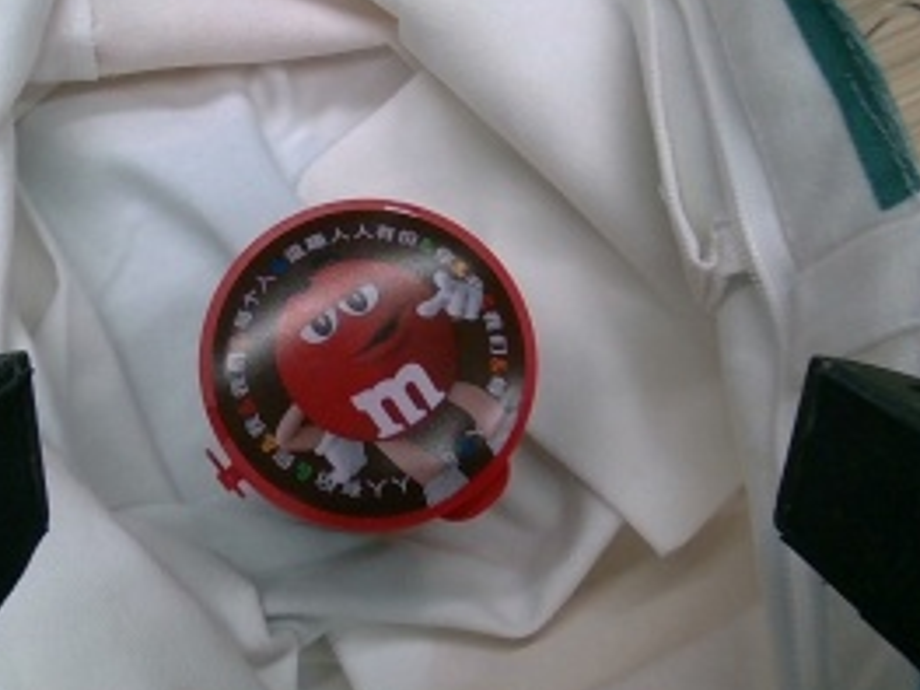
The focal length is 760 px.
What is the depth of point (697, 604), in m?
0.199
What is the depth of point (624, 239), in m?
0.208
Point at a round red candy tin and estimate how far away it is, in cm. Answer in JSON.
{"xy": [369, 359], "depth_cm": 14.1}
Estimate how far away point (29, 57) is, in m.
0.197
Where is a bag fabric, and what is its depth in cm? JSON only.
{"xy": [5, 141], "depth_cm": 19.4}
